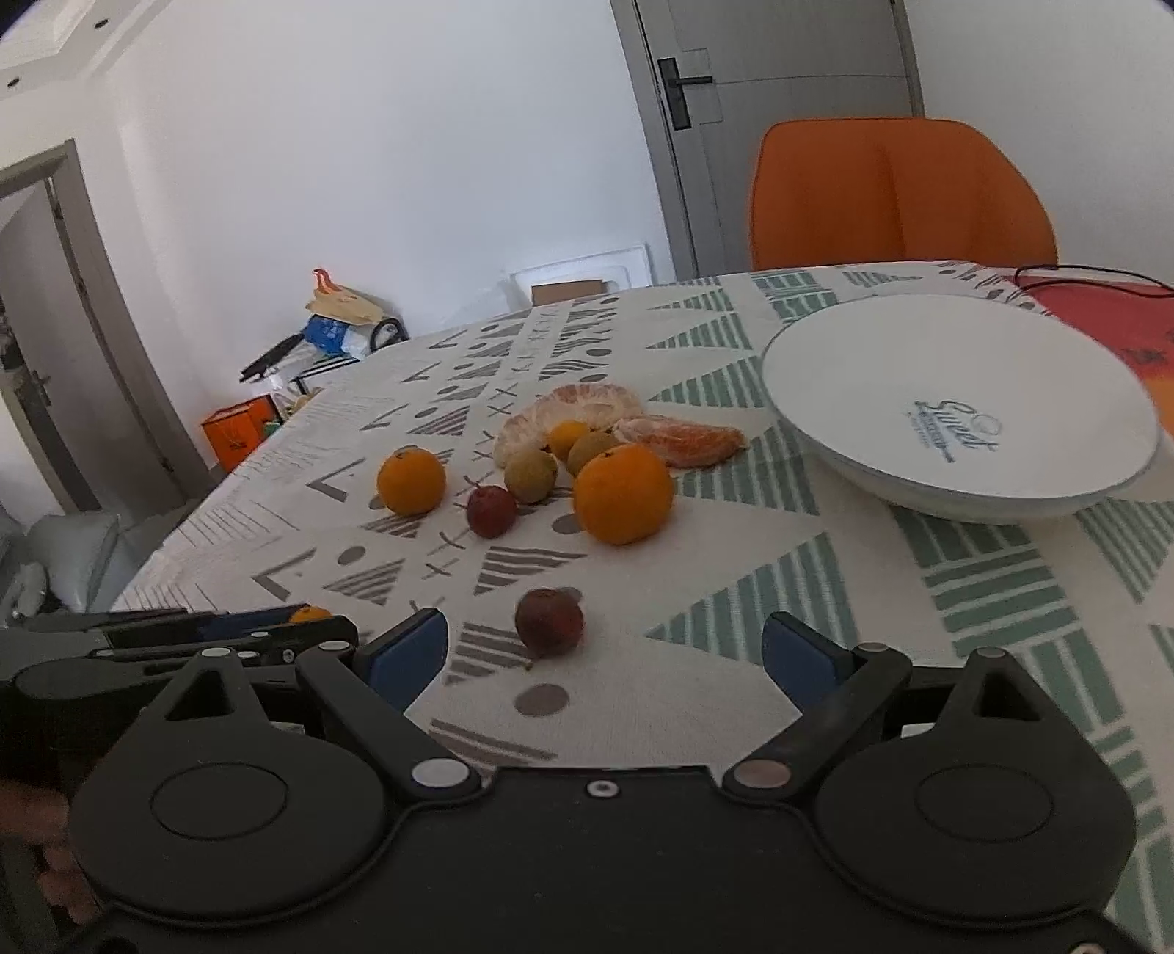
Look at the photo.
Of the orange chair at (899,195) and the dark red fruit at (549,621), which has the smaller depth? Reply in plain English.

The dark red fruit sits closer.

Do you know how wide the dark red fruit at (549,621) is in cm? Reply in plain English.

2.5 centimetres, roughly.

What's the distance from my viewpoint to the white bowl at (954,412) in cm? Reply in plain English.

The camera is 24.0 centimetres from the white bowl at (954,412).

